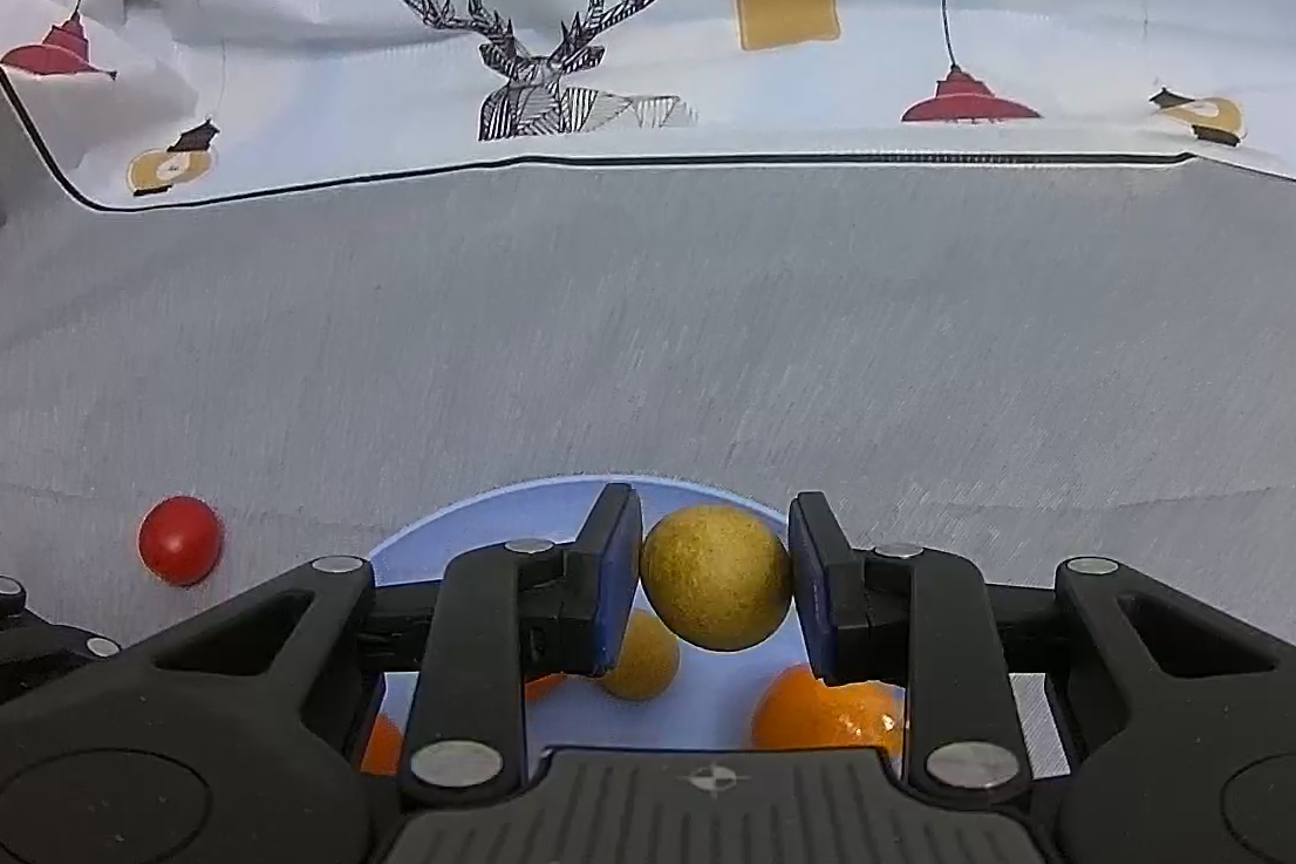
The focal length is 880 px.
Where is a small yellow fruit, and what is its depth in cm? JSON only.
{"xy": [650, 653], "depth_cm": 23.7}
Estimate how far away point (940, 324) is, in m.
0.356
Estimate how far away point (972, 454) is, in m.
0.307
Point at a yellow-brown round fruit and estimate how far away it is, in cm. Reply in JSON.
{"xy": [715, 573], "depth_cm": 12.5}
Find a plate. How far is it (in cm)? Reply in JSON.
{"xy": [709, 706], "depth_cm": 23.8}
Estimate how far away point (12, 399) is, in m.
0.324
